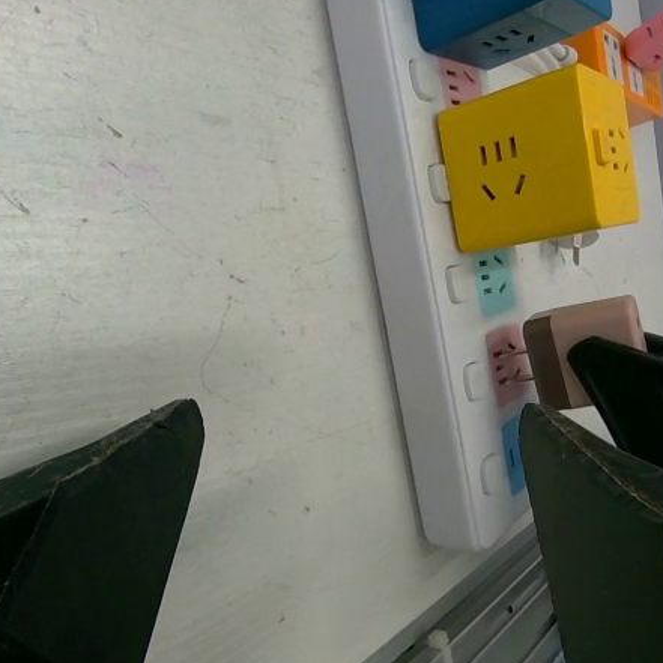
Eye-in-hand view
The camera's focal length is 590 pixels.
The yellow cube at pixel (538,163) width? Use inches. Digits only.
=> 2.9
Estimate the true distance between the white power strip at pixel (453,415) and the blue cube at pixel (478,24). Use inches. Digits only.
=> 5.9
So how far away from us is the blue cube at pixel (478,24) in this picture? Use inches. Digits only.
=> 8.6
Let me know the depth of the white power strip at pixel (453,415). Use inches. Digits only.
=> 9.5
